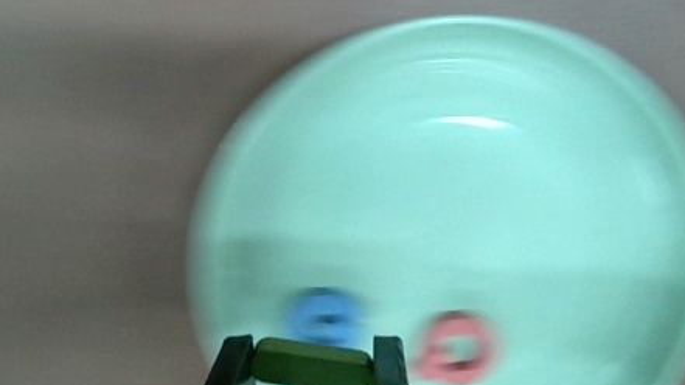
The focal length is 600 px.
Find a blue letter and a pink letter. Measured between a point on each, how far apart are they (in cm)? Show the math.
Blue letter: pixel (323, 317), depth ~ 25.2 cm
Pink letter: pixel (452, 345), depth ~ 25.5 cm
Offset across the image ~ 5.6 cm
Depth offset = 25.5 - 25.2 = 0.3 cm
Distance = sqrt(offset across the image**2 + depth offset**2) = sqrt(5.6**2 + 0.3**2) = 5.6 cm
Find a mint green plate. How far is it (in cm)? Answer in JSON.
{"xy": [504, 179], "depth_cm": 24.5}
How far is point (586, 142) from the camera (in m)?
0.24
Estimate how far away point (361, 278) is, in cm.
25.3
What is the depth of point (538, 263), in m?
0.25
